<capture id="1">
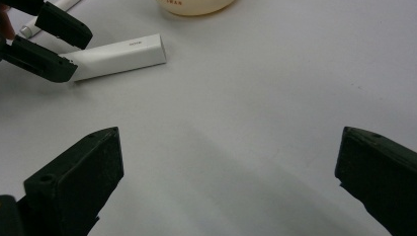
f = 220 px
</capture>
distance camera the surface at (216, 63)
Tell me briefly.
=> Maybe 19.0 cm.
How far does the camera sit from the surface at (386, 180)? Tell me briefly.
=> The surface at (386, 180) sits about 6.9 cm away.
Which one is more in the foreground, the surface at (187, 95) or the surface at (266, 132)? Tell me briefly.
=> The surface at (266, 132) is closest.
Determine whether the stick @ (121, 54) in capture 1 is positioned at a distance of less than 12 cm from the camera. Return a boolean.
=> False
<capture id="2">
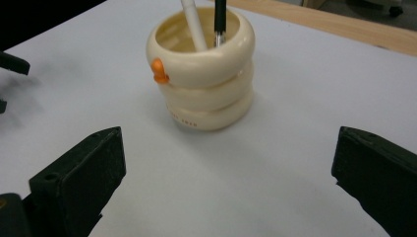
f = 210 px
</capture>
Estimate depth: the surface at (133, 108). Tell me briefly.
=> The camera is 28.0 cm from the surface at (133, 108).
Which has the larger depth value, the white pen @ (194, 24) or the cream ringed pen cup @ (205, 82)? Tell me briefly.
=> That's the white pen.
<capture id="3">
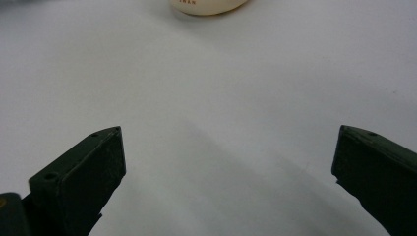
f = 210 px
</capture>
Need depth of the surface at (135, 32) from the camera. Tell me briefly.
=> Looks like 22.1 cm.
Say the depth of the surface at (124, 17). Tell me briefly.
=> It's about 23.9 cm away.
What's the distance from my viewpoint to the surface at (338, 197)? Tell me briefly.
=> The camera is 11.3 cm from the surface at (338, 197).
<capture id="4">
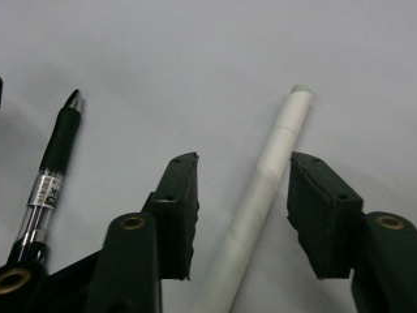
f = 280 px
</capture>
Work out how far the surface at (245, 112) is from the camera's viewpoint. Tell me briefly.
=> That's 15.1 cm.
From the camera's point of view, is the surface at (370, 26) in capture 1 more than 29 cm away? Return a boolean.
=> False
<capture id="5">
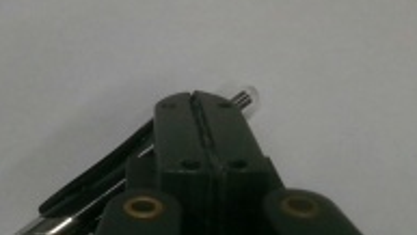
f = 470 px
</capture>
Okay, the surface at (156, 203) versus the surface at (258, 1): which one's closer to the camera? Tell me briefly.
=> The surface at (156, 203) is closer.
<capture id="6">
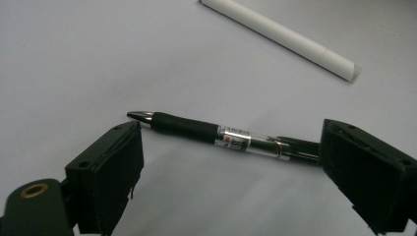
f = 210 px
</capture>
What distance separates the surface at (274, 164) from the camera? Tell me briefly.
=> It's 12.4 cm away.
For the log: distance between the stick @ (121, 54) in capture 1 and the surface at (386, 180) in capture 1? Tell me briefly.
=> The distance is about 18.8 cm.
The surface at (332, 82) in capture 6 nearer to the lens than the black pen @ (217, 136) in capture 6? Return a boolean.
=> False
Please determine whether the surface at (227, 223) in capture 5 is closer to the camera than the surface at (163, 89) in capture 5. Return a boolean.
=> True
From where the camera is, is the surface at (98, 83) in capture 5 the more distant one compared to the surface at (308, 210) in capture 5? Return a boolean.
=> True
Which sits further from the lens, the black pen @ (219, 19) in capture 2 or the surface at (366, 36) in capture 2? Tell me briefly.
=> That's the surface at (366, 36) in capture 2.
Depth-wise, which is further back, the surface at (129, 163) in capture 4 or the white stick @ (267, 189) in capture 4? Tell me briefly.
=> Probably the surface at (129, 163) in capture 4.
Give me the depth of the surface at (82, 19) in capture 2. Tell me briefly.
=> It's about 47.0 cm away.
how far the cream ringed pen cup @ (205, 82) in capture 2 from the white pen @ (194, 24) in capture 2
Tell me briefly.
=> Looks like 7.0 cm.
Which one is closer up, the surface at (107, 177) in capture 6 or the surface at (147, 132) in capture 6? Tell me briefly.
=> Pretty sure it's the surface at (107, 177) in capture 6.
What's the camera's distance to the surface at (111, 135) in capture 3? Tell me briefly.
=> About 8.1 cm.
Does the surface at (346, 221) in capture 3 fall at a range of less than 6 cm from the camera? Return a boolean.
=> False
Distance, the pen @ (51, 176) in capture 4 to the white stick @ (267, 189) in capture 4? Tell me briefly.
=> My estimate is 10.7 cm.
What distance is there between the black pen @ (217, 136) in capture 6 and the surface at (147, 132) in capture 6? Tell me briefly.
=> approx 4.2 cm
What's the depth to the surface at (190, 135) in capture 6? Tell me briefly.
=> Around 12.3 cm.
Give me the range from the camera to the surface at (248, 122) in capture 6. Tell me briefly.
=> 13.6 cm from the camera.
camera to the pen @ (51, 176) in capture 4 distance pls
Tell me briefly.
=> The pen @ (51, 176) in capture 4 sits about 14.4 cm away.
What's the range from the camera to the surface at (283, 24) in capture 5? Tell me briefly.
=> Roughly 14.0 cm from the viewpoint.
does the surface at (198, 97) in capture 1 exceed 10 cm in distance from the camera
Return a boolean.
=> True
